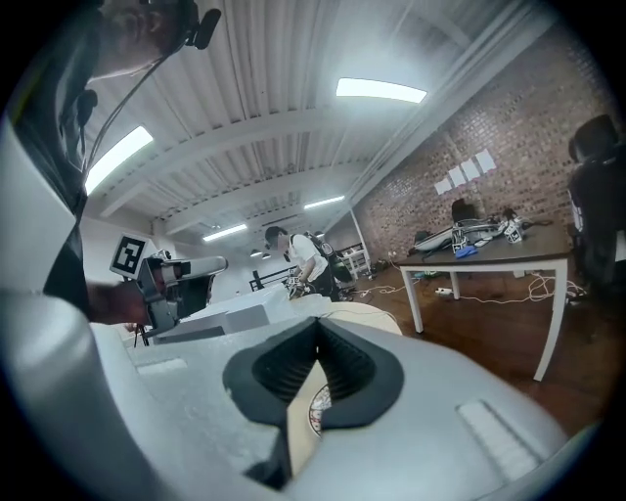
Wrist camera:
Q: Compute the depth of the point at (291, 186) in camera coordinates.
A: 3.05 m
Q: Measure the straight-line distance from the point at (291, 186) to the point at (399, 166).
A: 2.40 m
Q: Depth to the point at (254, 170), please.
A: 2.51 m
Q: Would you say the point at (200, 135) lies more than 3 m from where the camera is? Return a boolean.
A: false
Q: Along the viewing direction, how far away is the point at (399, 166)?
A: 2.77 m
